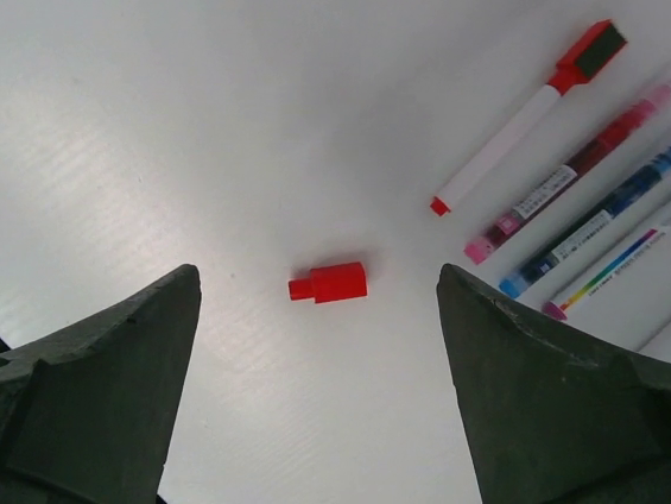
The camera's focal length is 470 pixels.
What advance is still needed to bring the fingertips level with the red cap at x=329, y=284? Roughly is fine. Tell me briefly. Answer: The axial distance from the jaws to the red cap at x=329, y=284 is 1in.
